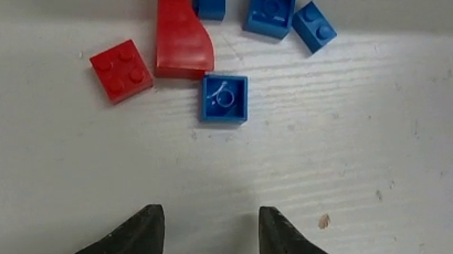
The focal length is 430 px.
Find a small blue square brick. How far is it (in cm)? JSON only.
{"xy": [271, 8], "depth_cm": 15.6}
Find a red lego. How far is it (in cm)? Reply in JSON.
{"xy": [122, 71], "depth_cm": 14.5}
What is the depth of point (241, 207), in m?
0.159
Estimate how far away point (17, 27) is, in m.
0.148
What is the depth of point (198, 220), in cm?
15.7
